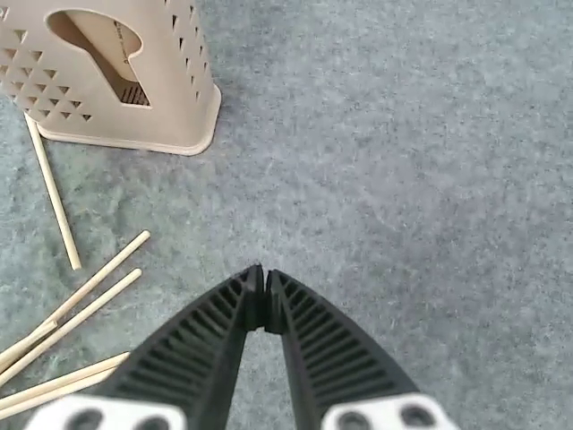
Estimate how far from the lens the point at [283, 243] is.
A. 0.429 meters
B. 0.297 meters
Answer: B
What's the camera depth reading for the basket at [134, 98]?
A. 0.271 meters
B. 0.115 meters
C. 0.417 meters
D. 0.177 meters
Answer: A
Give me the range from the camera to the point at [447, 121].
A. 0.335 meters
B. 0.163 meters
Answer: A
depth of the point at [62, 274]
A. 0.185 meters
B. 0.287 meters
Answer: B
How far away does the point at [397, 272] sit from the point where this was shot?
A. 0.188 meters
B. 0.081 meters
C. 0.286 meters
D. 0.124 meters
Answer: C
Say the depth of the point at [104, 332].
A. 0.416 meters
B. 0.272 meters
C. 0.178 meters
D. 0.116 meters
Answer: B
